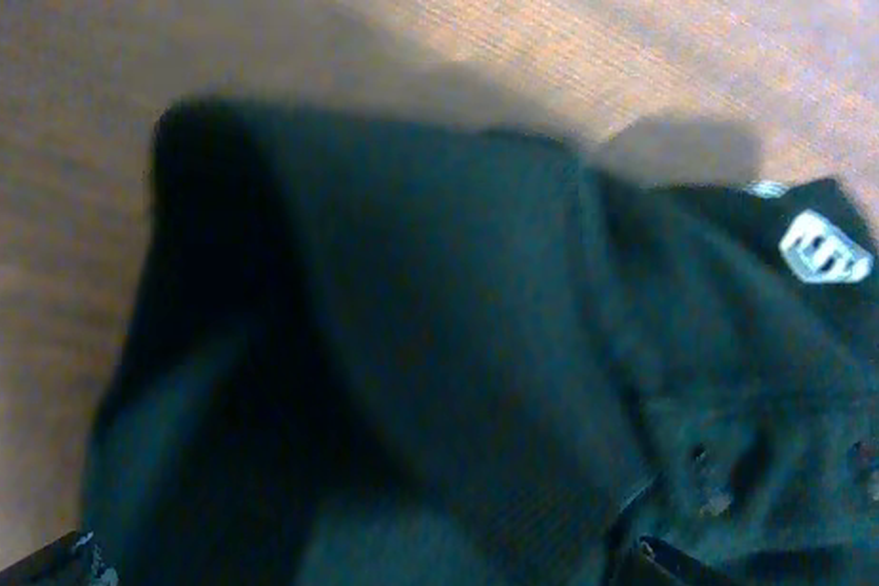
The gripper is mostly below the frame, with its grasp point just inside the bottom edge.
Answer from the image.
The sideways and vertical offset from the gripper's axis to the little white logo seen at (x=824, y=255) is 13 centimetres to the right and 2 centimetres up.
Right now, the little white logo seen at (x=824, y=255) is 16 centimetres from the gripper tips.
